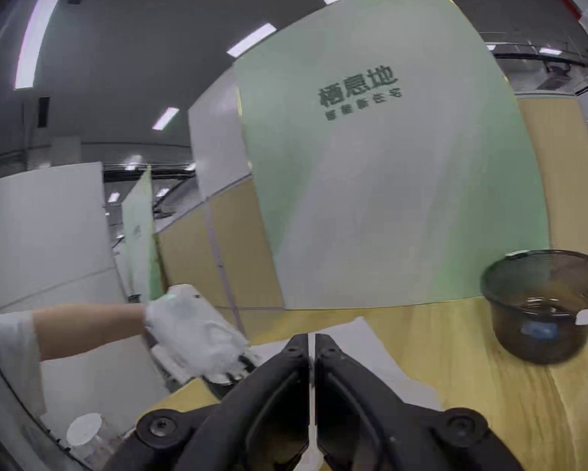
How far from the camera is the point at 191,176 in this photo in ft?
20.544

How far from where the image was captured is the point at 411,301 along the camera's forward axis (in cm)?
67.7

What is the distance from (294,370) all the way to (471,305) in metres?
0.733

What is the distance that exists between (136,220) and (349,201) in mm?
2389

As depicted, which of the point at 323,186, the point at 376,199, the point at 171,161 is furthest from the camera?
the point at 171,161

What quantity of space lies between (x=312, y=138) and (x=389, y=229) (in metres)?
0.456

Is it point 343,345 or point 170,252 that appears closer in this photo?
point 343,345

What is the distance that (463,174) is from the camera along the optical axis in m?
0.526

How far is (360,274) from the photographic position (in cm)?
77.6

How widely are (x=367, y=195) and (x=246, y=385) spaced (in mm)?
737

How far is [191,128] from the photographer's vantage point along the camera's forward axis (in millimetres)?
1258

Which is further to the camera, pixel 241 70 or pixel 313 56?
pixel 241 70

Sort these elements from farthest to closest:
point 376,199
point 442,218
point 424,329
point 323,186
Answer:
point 323,186
point 376,199
point 442,218
point 424,329

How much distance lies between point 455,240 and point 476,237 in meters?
0.076

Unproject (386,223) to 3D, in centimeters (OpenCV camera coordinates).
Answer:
(31.8, -4.3, 69.7)

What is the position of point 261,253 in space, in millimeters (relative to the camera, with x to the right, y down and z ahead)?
(-156, 85, 1027)

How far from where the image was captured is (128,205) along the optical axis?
2.213m

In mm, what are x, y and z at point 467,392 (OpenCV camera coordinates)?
(327, 299, 241)

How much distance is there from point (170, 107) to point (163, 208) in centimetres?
342.9

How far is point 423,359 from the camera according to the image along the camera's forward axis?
0.395m

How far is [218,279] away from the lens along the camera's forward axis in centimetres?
126.8

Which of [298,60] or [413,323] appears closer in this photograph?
[413,323]

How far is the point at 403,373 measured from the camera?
37.7cm
